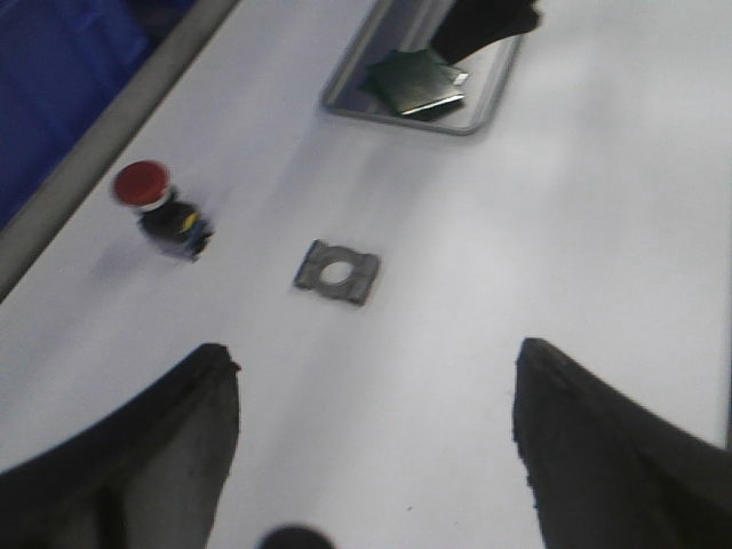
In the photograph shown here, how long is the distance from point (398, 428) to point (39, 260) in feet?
1.044

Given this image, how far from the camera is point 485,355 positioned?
1.141 ft

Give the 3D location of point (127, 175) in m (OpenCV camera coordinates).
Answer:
(-0.160, -0.049, 0.377)

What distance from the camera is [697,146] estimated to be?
41.0cm

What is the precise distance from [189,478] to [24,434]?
13.71 inches

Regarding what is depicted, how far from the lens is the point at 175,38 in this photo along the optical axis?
54.8 centimetres

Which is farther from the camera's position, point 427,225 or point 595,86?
point 595,86

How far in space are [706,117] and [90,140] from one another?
0.490 metres

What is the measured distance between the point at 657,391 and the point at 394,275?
173 millimetres

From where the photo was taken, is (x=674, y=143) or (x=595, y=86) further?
(x=595, y=86)

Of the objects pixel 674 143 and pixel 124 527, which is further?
pixel 674 143

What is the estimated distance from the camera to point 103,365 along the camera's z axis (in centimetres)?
38.8

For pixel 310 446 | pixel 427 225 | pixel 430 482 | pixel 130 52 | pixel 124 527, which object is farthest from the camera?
pixel 130 52

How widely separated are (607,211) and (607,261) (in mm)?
42

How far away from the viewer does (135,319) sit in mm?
405

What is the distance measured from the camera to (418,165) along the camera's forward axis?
0.446 m

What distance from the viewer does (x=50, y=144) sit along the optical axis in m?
0.455

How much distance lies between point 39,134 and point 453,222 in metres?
0.328

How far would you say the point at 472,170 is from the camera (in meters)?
0.433

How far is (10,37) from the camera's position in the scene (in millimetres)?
392

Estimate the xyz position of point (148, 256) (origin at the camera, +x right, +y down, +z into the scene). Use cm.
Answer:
(-16.9, 0.6, 43.6)

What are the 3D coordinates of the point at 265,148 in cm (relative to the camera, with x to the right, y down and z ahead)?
(-8.7, -8.7, 48.5)

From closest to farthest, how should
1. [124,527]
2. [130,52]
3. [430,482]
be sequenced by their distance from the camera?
1. [124,527]
2. [430,482]
3. [130,52]
